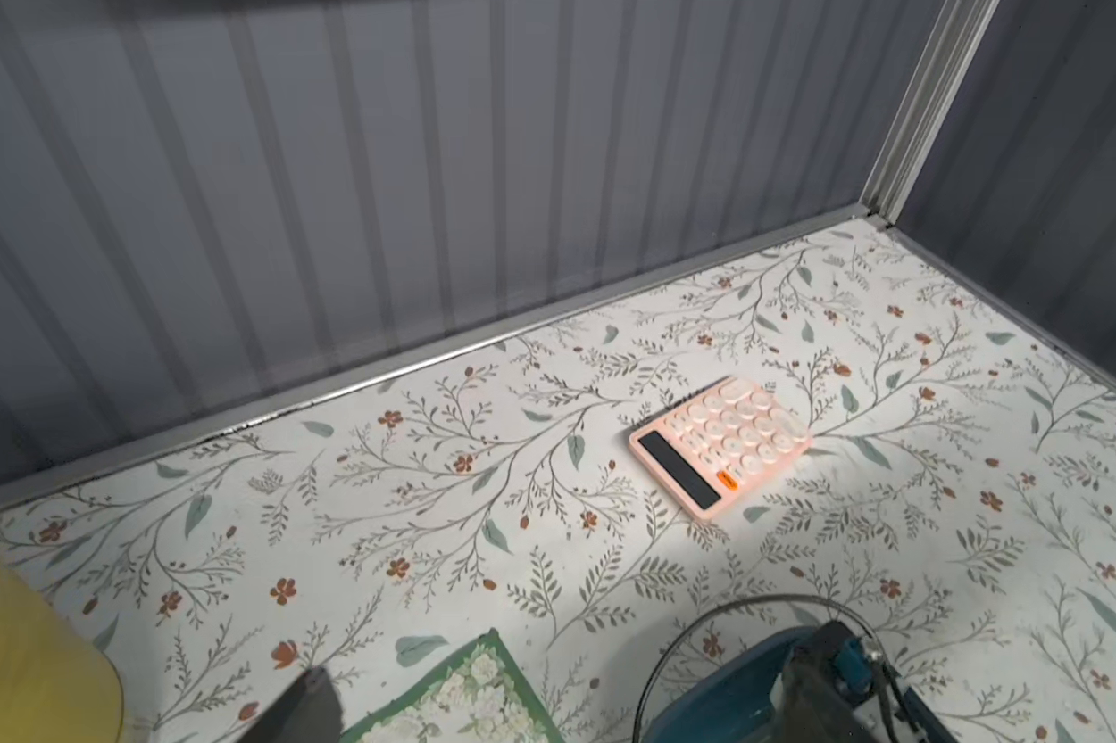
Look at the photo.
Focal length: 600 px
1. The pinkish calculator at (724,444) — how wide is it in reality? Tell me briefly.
Maybe 8.8 cm.
